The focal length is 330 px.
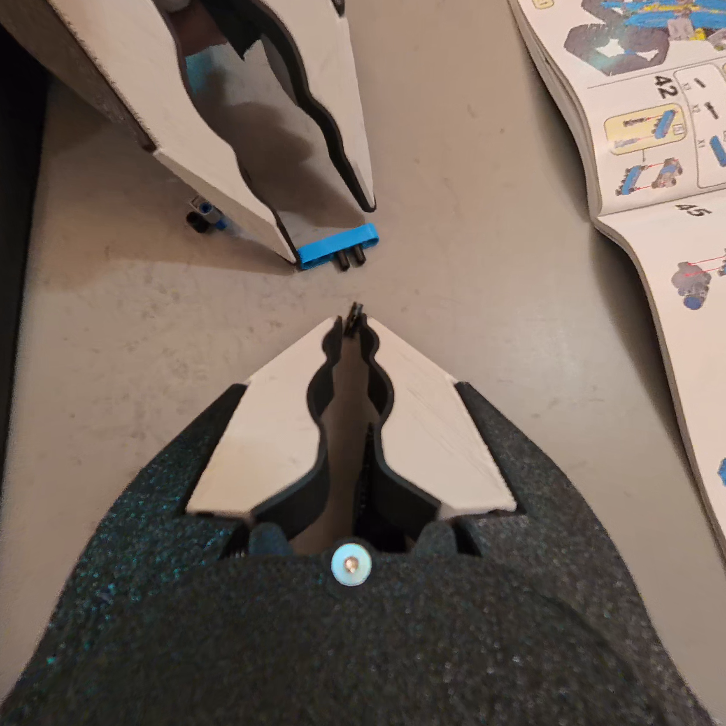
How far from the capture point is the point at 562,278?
153 mm

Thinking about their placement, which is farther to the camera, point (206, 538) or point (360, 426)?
point (360, 426)

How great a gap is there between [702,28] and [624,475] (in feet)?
0.689

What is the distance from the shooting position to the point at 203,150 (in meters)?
0.112

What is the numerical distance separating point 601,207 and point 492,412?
12.8 cm

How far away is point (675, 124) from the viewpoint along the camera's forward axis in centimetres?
14.4

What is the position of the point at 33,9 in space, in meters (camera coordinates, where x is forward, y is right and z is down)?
(0.084, -0.089, -0.095)

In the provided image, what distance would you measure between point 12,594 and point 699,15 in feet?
1.346

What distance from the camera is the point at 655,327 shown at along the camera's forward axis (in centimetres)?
13.7

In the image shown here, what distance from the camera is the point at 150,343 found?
0.158 m

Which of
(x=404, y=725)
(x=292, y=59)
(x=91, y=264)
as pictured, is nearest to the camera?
(x=404, y=725)

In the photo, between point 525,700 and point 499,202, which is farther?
point 499,202

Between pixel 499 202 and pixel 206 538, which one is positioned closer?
pixel 206 538

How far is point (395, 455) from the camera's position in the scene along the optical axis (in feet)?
0.246

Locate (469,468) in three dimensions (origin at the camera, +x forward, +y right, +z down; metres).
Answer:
(0.072, 0.023, 0.022)

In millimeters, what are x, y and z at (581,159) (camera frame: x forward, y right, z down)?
(161, 106, -100)

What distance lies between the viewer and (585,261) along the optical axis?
0.153 metres

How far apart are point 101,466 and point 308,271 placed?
5.16 inches

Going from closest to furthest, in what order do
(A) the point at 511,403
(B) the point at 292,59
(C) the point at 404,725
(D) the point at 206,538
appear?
(C) the point at 404,725 < (D) the point at 206,538 < (B) the point at 292,59 < (A) the point at 511,403

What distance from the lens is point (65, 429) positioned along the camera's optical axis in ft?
0.503

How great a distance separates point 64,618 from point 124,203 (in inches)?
7.57

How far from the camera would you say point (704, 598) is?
13.1cm
